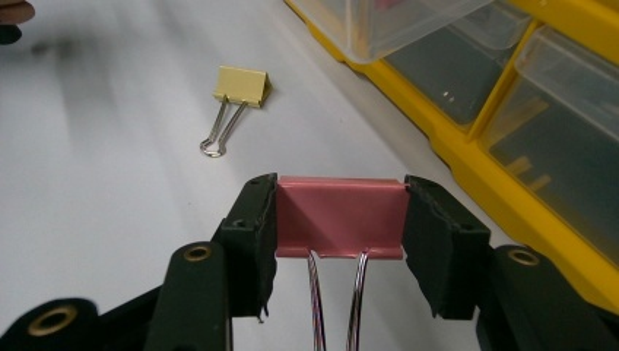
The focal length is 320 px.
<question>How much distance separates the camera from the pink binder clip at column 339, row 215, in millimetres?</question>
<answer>86 mm</answer>
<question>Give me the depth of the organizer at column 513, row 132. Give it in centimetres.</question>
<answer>16.3 cm</answer>
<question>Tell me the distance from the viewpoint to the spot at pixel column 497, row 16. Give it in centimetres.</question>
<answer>13.2 cm</answer>
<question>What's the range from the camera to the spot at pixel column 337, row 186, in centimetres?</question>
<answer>8.5 cm</answer>
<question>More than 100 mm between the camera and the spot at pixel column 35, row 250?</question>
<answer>Yes</answer>
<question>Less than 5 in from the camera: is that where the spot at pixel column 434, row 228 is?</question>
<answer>Yes</answer>
